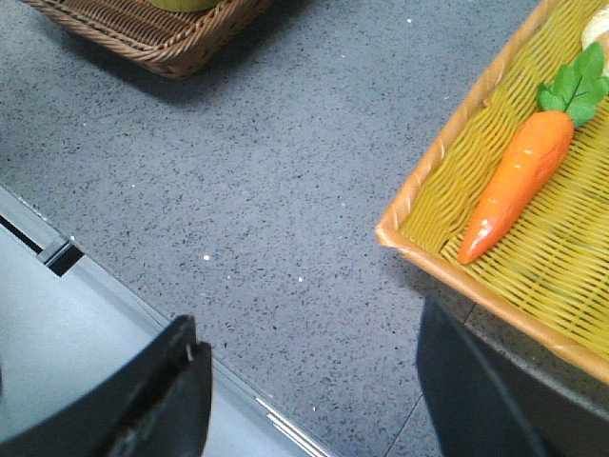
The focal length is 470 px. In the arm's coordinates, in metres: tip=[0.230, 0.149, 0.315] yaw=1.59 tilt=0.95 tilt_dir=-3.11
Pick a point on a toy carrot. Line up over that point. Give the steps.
Toy carrot: pixel (538, 148)
Where the gripper would land: below the picture
Gap right in the picture ≈ 0.161 m
Gap up in the picture ≈ 0.189 m
Picture right, in the arm's axes = (cos(yaw), sin(yaw)) = (cos(1.59), sin(1.59)) = (-0.019, 1.000)
Picture up, in the arm's axes = (-sin(yaw), cos(yaw)) = (-1.000, -0.019)
Move = gap right × picture right + gap up × picture up = 0.161 × (-0.019, 1.000) + 0.189 × (-1.000, -0.019) = (-0.192, 0.157) m
Target = tip + move = (0.230, 0.149) + (-0.192, 0.157) = (0.038, 0.306) m
Length of the move = √((-0.192)² + 0.157²) = 0.248 m
Already lined up (within 0.02 m)? 0.248 ≥ 0.02, so no
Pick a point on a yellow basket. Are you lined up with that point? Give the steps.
Yellow basket: pixel (542, 280)
Where the gripper would land: below the picture
Gap right in the picture ≈ 0.153 m
Gap up in the picture ≈ 0.104 m
Picture right, in the arm's axes = (cos(yaw), sin(yaw)) = (cos(1.59), sin(1.59)) = (-0.019, 1.000)
Picture up, in the arm's axes = (-sin(yaw), cos(yaw)) = (-1.000, -0.019)
Move = gap right × picture right + gap up × picture up = 0.153 × (-0.019, 1.000) + 0.104 × (-1.000, -0.019) = (-0.107, 0.151) m
Target = tip + move = (0.230, 0.149) + (-0.107, 0.151) = (0.123, 0.300) m
Length of the move = √((-0.107)² + 0.151²) = 0.185 m
Lined up (within 0.02 m)? 0.185 ≥ 0.02, so no
